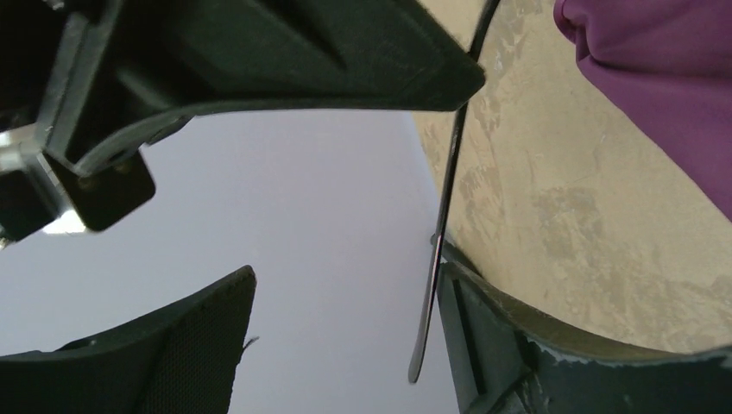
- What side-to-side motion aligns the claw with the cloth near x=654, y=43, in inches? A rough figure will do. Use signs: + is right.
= 7
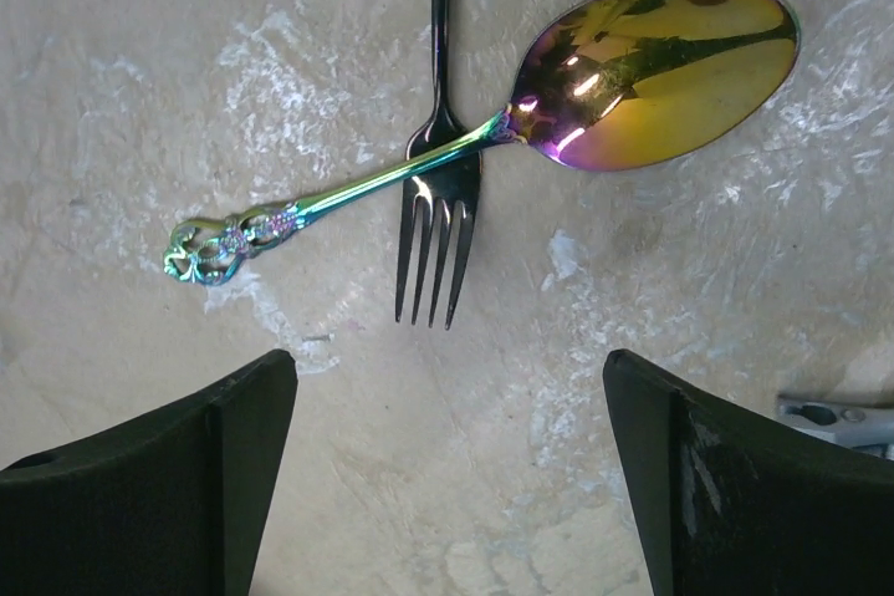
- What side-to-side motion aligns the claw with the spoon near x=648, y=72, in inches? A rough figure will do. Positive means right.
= 2
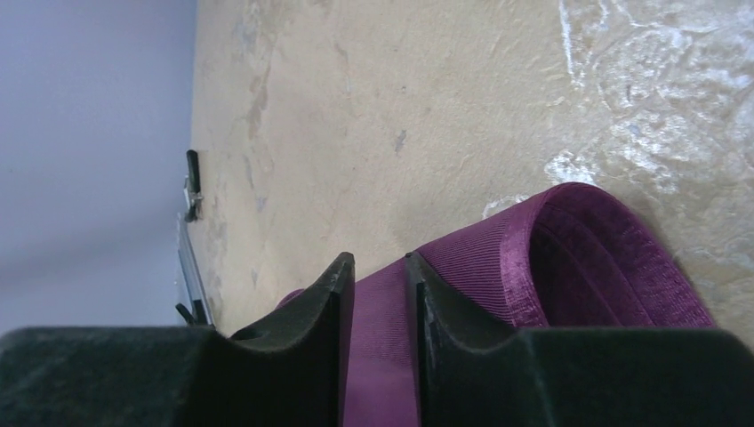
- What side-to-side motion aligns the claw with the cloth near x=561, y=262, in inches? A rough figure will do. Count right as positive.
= 2
